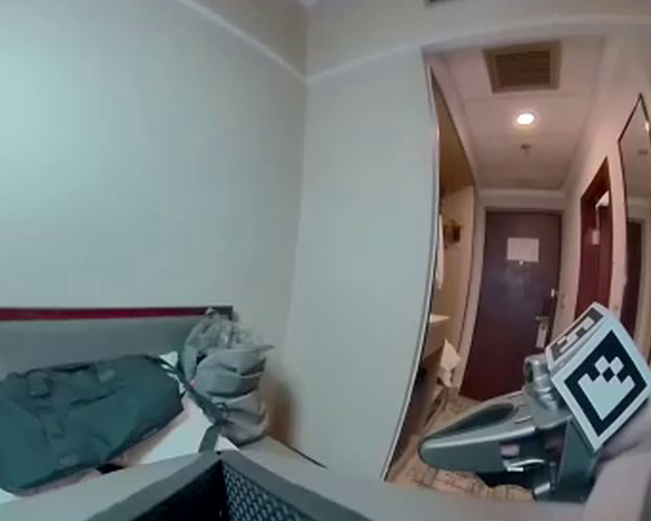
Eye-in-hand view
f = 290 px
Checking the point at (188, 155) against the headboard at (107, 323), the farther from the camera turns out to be the point at (188, 155).
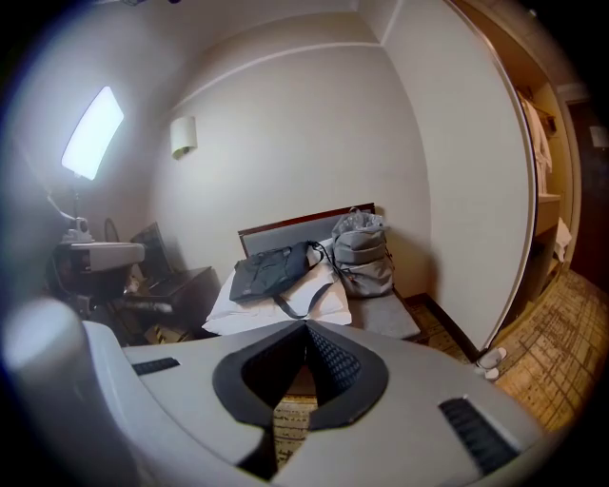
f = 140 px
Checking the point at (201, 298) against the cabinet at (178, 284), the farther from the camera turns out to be the point at (201, 298).
